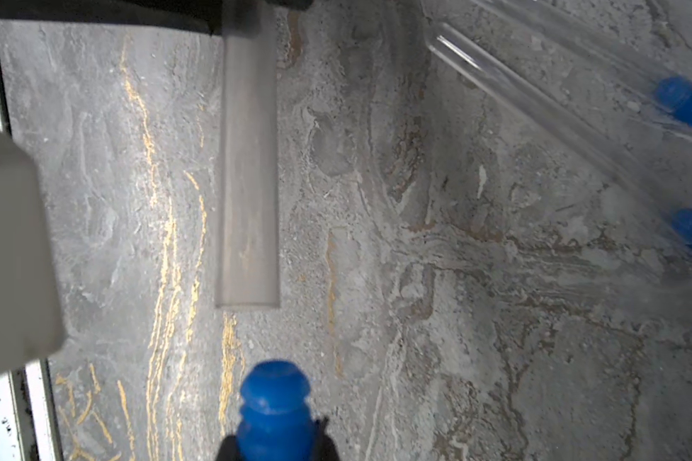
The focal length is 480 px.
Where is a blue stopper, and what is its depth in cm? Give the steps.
Location: (275, 442)
Endpoints: (236, 435), (313, 435)
Size in pixels = 313 - 236 = 77 px
Physical size ~ 1.4 cm
Distance = focal length * physical size / size in pixels = 480 * 1.4 / 77 = 8.7 cm
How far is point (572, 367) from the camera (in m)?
0.22
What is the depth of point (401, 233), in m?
0.24
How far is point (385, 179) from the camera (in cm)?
23.8
